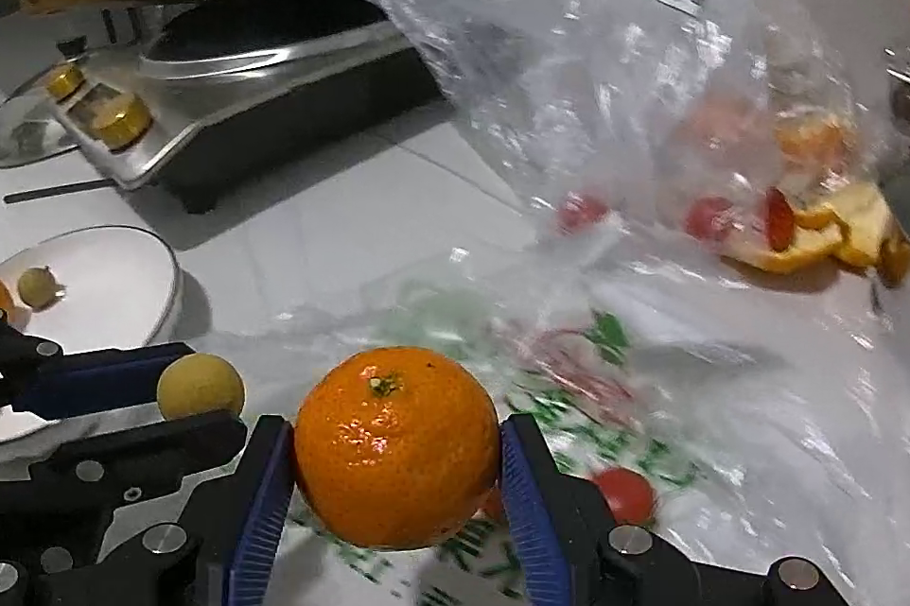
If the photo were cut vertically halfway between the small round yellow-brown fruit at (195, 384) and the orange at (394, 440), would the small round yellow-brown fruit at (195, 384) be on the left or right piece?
left

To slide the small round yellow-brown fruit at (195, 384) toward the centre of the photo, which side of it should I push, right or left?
left

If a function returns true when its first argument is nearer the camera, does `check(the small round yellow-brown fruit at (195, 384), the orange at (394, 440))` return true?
no

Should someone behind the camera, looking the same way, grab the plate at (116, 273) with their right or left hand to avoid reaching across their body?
left

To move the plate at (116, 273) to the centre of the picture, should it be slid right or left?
right

